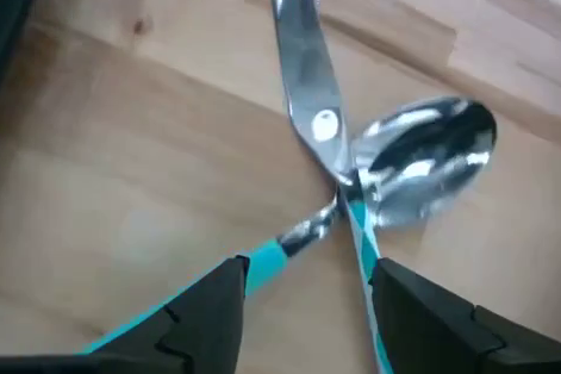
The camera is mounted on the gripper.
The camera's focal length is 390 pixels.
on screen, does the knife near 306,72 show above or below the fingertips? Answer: above
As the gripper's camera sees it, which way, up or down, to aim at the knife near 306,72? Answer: up
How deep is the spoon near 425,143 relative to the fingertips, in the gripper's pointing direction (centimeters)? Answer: 4.3
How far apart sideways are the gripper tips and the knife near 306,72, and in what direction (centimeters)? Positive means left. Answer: +0.2
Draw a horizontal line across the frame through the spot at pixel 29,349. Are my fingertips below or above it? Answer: above
